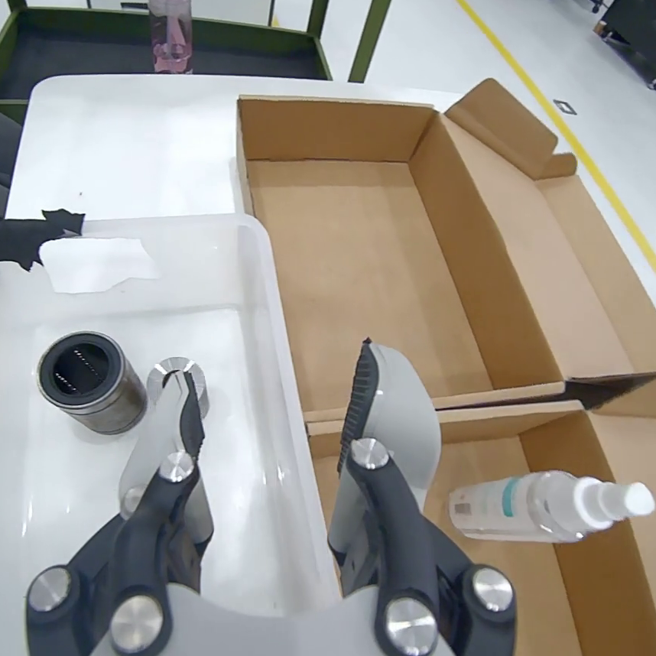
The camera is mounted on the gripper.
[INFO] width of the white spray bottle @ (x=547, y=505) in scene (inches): 1.6
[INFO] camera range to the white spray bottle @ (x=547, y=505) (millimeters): 194
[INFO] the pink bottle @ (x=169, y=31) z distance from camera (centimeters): 63.4
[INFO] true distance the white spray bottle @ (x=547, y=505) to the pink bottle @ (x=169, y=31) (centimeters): 90.1
